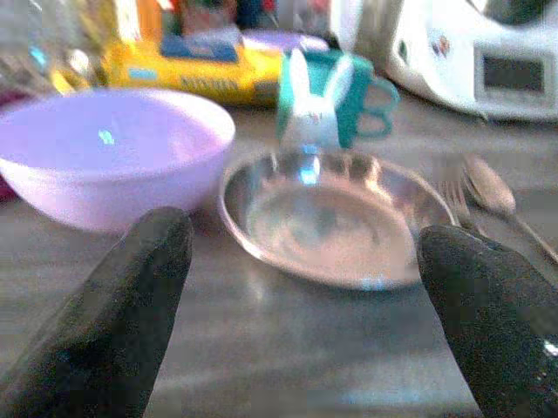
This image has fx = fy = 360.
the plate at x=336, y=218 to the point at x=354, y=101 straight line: 11 cm.
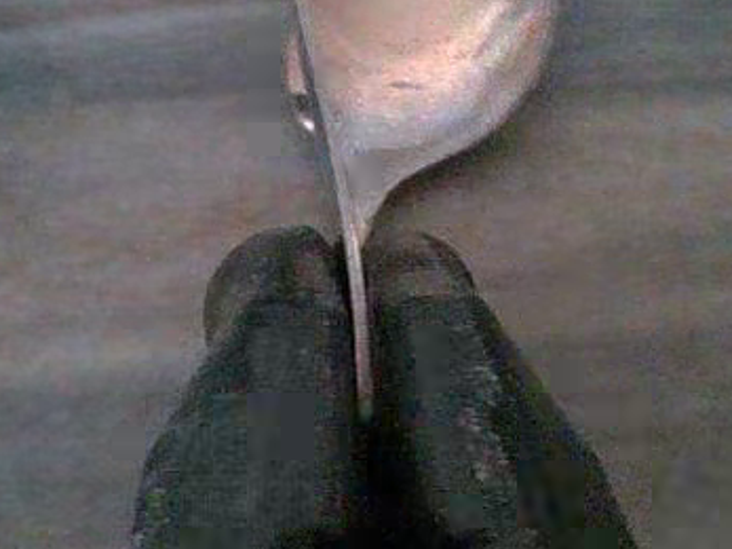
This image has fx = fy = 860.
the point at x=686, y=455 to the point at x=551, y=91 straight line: 6 cm.
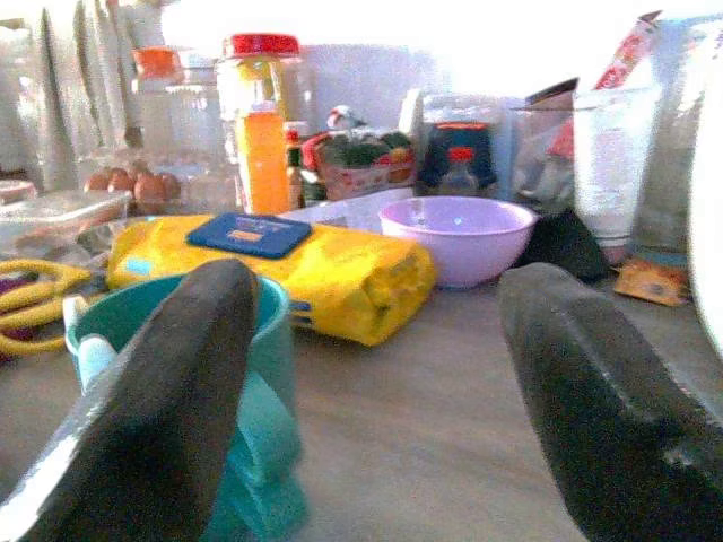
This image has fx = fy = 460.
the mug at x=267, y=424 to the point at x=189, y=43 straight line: 79 cm.
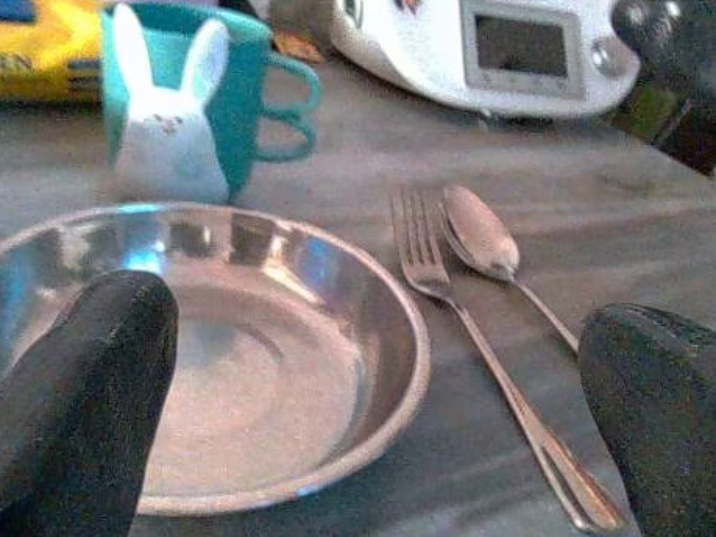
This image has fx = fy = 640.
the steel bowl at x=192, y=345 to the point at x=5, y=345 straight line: 6 cm.
